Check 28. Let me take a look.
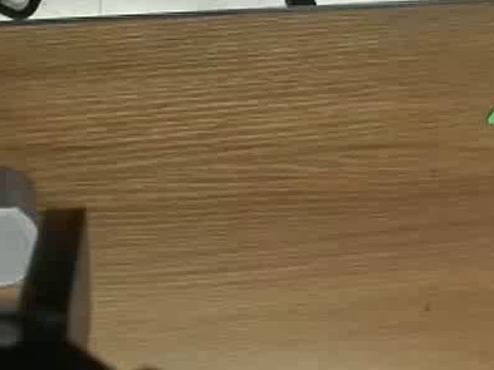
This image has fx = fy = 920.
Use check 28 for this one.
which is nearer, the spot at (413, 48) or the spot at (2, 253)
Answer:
the spot at (2, 253)
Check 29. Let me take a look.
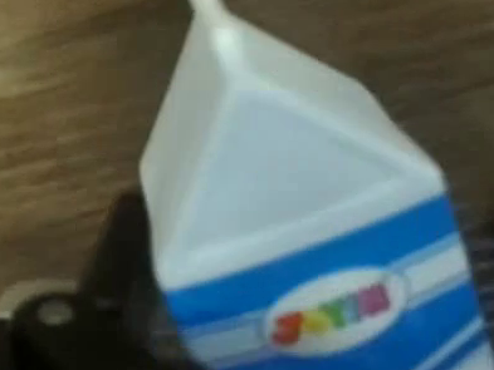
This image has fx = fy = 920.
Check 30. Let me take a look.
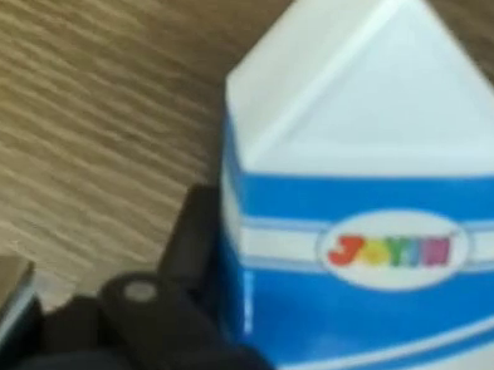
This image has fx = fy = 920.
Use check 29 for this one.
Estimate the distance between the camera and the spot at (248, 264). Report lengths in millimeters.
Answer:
127 millimeters
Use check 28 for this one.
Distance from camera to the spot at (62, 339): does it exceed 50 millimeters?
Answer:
yes
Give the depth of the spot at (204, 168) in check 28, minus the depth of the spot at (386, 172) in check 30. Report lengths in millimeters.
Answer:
405 millimeters
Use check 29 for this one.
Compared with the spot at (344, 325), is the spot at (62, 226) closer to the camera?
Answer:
no
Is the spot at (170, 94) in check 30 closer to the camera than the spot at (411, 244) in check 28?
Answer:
yes
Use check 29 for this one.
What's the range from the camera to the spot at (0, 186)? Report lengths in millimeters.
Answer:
156 millimeters
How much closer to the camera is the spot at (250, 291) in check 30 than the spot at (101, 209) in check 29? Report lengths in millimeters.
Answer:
27 millimeters
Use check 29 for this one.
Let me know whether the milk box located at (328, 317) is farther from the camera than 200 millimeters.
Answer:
no
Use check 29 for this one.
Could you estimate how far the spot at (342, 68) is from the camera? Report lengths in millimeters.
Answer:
146 millimeters
